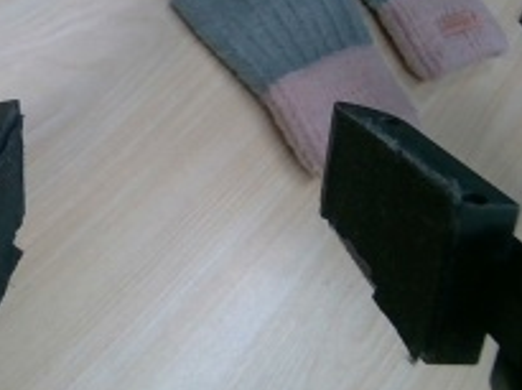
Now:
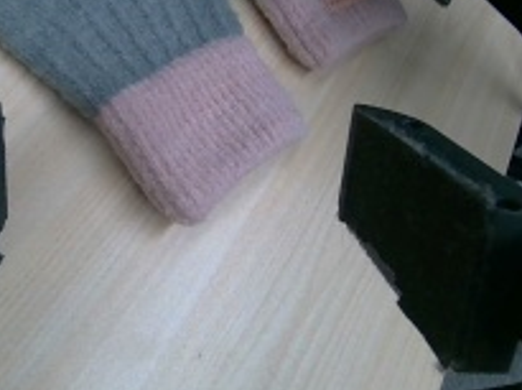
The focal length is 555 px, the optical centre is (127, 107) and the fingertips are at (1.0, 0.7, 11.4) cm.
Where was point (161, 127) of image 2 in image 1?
[313, 105]
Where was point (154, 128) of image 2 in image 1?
[308, 106]
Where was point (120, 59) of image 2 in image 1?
[283, 52]
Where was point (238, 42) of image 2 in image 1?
[369, 50]
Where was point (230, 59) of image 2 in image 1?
[364, 62]
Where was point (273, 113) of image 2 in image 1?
[396, 107]
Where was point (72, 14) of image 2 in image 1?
[248, 14]
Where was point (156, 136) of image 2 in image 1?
[310, 112]
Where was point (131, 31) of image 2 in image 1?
[290, 32]
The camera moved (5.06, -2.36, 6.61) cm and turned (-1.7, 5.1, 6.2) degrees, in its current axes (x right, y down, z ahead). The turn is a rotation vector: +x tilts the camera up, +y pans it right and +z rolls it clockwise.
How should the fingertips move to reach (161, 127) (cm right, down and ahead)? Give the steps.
Match in image 1: (313, 105)
Lens distortion: small
Corrected for the turn = (313, 105) rotated by (1.7, -5.1, -6.2) degrees = (258, 72)
Disparity in x = 258 − 161 = 97 px
Pixels from centre = 258 − 127 = 131 px
Depth = (focal length × move right − pixels from centre × move ahead) ÷ disparity = (555 × 5.06 − 131 × 6.61) ÷ 97 = (2808.3 − 865.91) ÷ 97 = 1942.39 ÷ 97 = 20.0 cm
Right of the camera = (x − centre x) × depth ÷ focal length = (161 − 127) × 20.0 ÷ 555 = 1.2 cm
Down from the camera = (y − centre y) × depth ÷ focal length = (127 − 107) × 20.0 ÷ 555 = 0.7 cm
From the fingertips = (right, down, depth) − fingertips = (1.2, 0.7, 20.0) − (1.0, 0.7, 11.4) = (0.2, 0.0, 8.6) cm
Would the fingertips close on that exact spot? no
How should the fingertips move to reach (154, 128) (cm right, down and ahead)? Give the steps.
Match in image 1: (308, 106)
Lens distortion: small
Corrected for the turn = (308, 106) rotated by (1.7, -5.1, -6.2) degrees = (253, 73)
Disparity in x = 253 − 154 = 99 px
Pixels from centre = 253 − 127 = 126 px
Depth = (focal length × move right − pixels from centre × move ahead) ÷ disparity = (555 × 5.06 − 126 × 6.61) ÷ 99 = (2808.3 − 832.86) ÷ 99 = 1975.44 ÷ 99 = 20.0 cm
Right of the camera = (x − centre x) × depth ÷ focal length = (154 − 127) × 20.0 ÷ 555 = 1.0 cm
Down from the camera = (y − centre y) × depth ÷ focal length = (128 − 107) × 20.0 ÷ 555 = 0.8 cm
From the fingertips = (right, down, depth) − fingertips = (1.0, 0.8, 20.0) − (1.0, 0.7, 11.4) = (0.0, 0.1, 8.6) cm
Would the fingertips close on that exact spot? no
